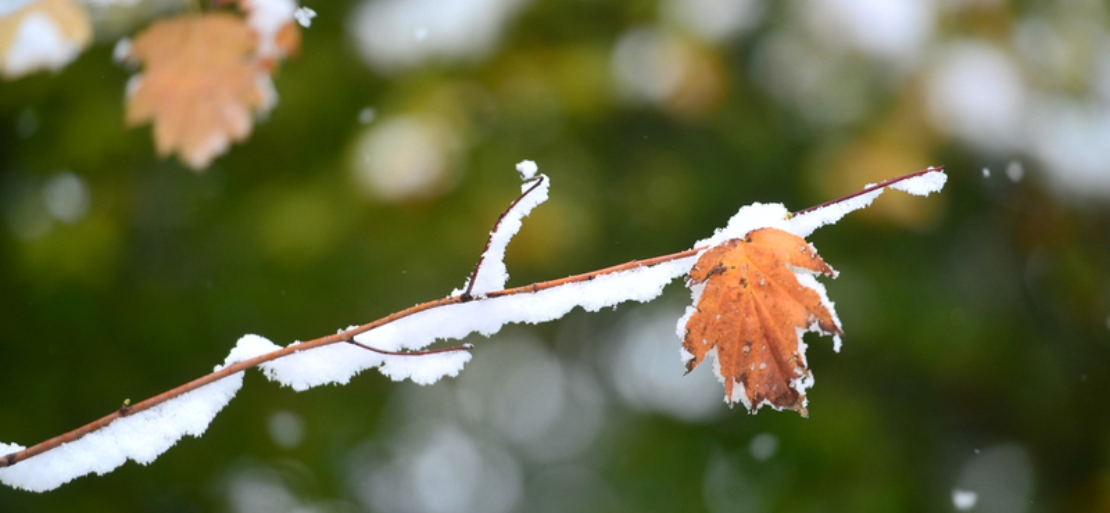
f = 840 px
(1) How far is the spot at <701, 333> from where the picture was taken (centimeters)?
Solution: That's 25.1 cm.
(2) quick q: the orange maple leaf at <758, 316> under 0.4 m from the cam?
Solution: yes
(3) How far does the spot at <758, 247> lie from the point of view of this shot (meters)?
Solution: About 0.246 m from the camera.
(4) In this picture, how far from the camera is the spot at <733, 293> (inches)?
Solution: Estimated at 9.9 in.
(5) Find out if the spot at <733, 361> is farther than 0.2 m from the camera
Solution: yes
